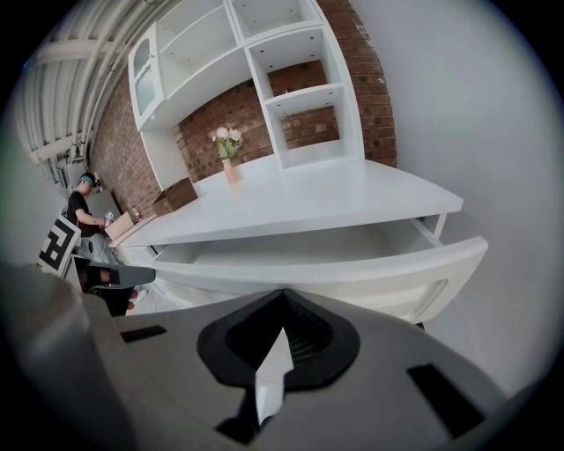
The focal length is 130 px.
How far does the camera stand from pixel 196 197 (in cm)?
60.8

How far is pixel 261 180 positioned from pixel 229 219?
0.300 metres

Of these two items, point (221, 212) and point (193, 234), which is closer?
point (193, 234)

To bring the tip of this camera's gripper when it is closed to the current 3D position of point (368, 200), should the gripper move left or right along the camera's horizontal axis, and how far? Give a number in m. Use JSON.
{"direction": "right", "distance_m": 0.103}

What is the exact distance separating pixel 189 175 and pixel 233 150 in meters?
0.438

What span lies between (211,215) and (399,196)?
0.298 m

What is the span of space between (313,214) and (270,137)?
0.391 metres

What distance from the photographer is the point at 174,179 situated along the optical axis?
678 millimetres

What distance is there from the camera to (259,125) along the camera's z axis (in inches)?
24.91

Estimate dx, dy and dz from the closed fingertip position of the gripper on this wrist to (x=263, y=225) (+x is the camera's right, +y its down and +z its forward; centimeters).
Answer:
(-1.5, -5.1, 4.0)

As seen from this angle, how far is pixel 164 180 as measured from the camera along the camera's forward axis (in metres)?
0.605

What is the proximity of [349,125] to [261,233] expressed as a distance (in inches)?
18.82

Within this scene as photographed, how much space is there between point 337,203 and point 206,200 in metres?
0.453

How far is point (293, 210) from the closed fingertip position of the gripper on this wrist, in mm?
87

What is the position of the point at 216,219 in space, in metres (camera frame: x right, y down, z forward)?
(-0.111, -0.006, 0.207)

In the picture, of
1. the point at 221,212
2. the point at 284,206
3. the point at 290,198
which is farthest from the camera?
the point at 221,212

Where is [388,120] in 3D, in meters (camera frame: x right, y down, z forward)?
(0.556, -0.550, 0.488)

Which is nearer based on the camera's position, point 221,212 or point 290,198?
point 290,198

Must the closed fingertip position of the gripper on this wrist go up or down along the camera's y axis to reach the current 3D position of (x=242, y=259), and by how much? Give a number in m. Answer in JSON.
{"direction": "down", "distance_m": 0.031}

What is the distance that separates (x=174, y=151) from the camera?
666 mm

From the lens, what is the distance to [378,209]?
116 mm

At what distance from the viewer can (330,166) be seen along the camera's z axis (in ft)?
1.224

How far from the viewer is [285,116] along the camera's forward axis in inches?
23.10

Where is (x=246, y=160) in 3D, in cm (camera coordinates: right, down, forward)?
(-22.6, -38.3, 75.1)

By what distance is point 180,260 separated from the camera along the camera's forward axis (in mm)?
327

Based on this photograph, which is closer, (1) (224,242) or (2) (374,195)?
(2) (374,195)

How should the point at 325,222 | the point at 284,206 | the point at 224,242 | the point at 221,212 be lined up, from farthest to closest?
1. the point at 224,242
2. the point at 221,212
3. the point at 284,206
4. the point at 325,222
